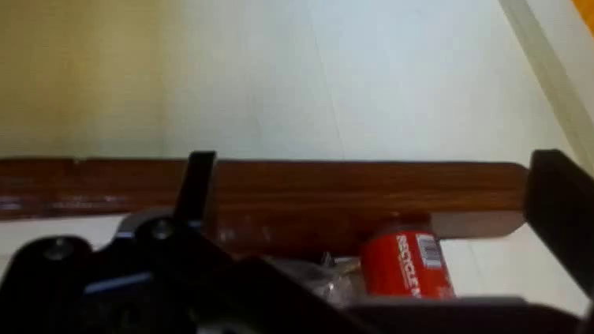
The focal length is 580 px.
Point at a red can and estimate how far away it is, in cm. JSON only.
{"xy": [405, 264], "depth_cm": 42.8}
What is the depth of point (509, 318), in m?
0.093
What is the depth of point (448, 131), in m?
0.578
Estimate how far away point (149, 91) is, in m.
0.508
